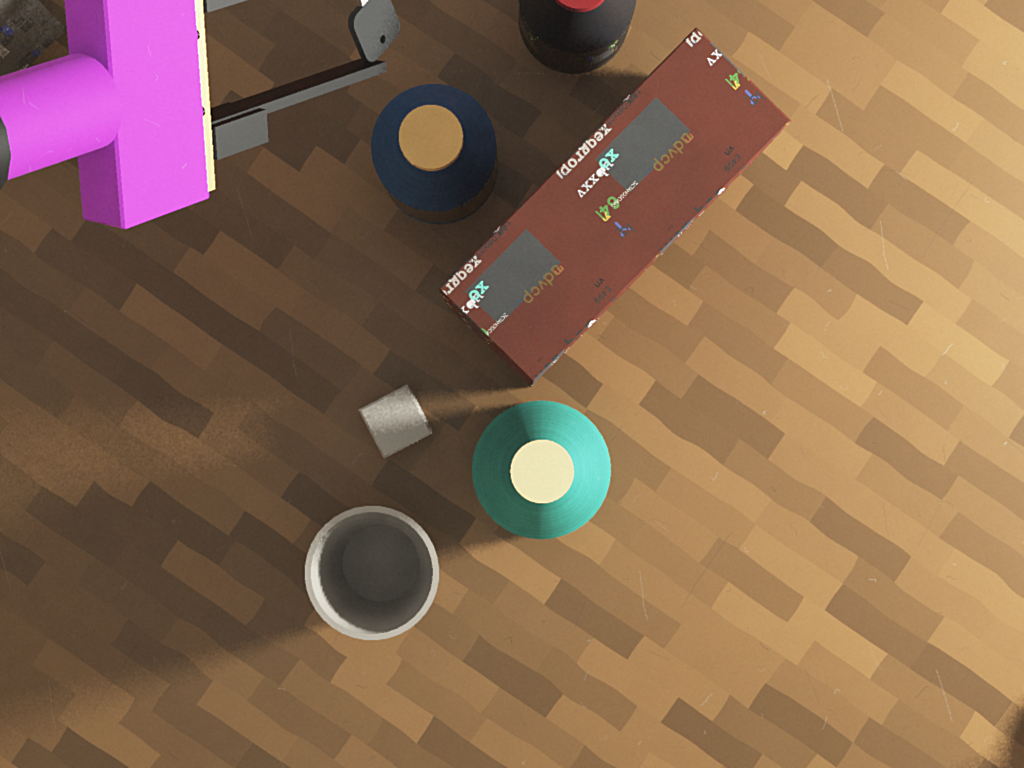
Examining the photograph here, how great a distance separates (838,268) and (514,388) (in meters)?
0.180

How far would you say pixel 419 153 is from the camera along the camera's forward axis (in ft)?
4.833

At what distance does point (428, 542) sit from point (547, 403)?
89mm

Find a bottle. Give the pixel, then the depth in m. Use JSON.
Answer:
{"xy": [541, 469], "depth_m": 1.496}

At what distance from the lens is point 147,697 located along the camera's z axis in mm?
1644

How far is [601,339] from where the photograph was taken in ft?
5.401

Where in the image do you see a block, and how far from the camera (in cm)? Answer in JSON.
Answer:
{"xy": [396, 421], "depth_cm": 161.8}

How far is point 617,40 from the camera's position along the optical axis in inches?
61.77

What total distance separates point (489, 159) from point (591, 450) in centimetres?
14.9

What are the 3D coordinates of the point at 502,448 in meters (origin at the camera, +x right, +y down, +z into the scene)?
(-0.005, 0.031, 1.524)

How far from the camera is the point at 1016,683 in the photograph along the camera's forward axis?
1.644 meters

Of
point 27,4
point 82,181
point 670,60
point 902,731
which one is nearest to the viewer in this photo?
point 82,181

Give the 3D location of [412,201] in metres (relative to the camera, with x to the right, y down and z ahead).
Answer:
(-0.048, -0.088, 1.523)

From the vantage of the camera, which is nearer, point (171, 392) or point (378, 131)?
point (378, 131)

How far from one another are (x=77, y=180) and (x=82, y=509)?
172 mm

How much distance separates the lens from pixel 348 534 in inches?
63.68

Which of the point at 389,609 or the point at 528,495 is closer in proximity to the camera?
the point at 528,495

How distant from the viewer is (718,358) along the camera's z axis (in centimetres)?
164.6

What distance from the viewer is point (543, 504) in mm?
1516
